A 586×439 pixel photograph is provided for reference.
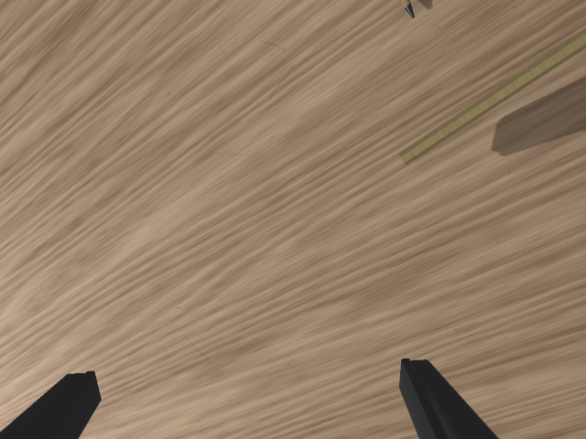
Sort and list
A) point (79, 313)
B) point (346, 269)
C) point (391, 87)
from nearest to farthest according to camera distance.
point (391, 87) < point (346, 269) < point (79, 313)

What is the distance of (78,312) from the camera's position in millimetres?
219

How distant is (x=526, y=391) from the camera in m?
0.17

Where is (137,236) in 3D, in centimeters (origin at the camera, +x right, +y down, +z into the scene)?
(-8.2, 0.9, 19.6)

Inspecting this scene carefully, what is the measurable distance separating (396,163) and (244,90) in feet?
0.24

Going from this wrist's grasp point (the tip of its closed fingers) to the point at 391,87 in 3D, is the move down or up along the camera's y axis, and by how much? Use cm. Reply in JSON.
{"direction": "up", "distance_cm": 10.1}

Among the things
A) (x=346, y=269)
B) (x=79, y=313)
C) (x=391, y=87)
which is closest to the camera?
(x=391, y=87)

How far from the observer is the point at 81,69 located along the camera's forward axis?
179 mm

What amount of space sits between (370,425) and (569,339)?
101 mm

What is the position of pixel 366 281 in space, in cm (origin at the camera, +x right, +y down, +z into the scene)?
(3.4, 2.9, 17.2)

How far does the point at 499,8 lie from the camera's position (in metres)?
0.13

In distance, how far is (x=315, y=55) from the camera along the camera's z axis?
15.3cm

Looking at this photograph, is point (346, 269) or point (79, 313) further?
point (79, 313)

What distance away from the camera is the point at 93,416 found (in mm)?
239

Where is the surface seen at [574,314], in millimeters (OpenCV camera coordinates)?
(117, 39, 155)

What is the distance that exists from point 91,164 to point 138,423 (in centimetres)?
16.1

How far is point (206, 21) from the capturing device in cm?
16.0

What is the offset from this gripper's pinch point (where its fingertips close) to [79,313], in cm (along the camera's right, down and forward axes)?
(-11.4, 0.8, 10.9)

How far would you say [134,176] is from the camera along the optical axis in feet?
0.61

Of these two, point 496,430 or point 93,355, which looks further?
point 93,355

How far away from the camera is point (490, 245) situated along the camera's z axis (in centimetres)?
15.5

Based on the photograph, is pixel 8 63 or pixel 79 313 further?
pixel 79 313

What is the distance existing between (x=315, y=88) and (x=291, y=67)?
1.3cm

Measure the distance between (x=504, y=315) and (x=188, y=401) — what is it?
0.18 metres

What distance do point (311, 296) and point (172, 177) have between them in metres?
0.09

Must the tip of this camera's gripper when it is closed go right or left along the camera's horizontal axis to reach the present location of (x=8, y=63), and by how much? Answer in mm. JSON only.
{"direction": "left", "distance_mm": 131}

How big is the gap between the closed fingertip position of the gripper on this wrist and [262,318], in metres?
0.08
